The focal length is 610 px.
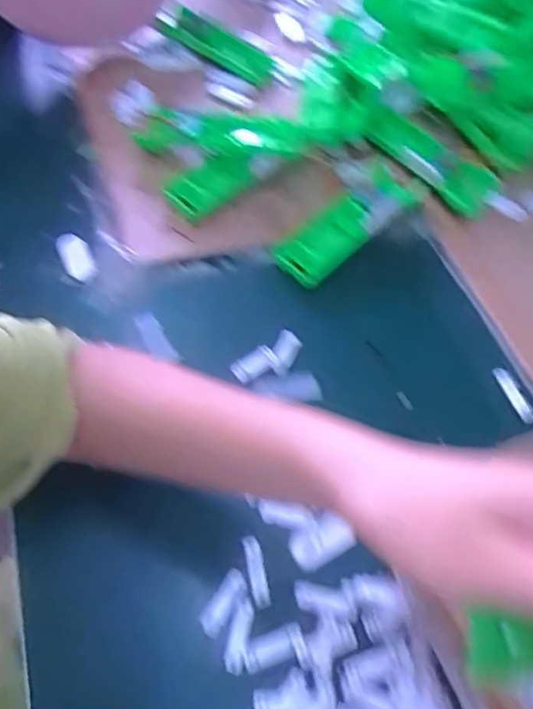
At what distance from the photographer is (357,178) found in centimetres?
59.1

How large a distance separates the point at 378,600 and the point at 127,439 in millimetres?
187

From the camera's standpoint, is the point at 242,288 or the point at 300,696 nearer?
the point at 300,696

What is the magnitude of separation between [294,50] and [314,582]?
2.035ft

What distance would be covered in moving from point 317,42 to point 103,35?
0.27 metres

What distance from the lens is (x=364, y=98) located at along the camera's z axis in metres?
0.65

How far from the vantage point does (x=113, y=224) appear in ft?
1.83

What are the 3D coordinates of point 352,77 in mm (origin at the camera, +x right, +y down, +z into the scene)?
(94, -302, 662)

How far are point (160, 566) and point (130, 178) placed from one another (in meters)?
0.36

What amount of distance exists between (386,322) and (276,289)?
0.324 ft

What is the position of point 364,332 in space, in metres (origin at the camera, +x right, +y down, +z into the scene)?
(0.082, -0.019, 0.513)

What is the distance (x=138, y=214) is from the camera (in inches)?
22.19

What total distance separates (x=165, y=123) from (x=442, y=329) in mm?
332

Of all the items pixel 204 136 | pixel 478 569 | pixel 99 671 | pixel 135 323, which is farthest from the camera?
pixel 204 136

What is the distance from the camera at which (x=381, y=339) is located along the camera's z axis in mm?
510

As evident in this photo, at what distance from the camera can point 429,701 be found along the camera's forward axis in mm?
353

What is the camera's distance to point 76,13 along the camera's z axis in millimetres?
604

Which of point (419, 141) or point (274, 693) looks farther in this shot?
point (419, 141)

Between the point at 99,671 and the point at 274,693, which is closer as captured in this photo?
the point at 274,693

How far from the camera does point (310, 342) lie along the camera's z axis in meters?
0.51

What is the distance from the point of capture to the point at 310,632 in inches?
14.70

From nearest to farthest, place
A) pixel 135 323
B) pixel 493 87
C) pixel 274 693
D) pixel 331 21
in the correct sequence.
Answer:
pixel 274 693 → pixel 135 323 → pixel 493 87 → pixel 331 21

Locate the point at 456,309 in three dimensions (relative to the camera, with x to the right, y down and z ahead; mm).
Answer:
(162, -38, 521)
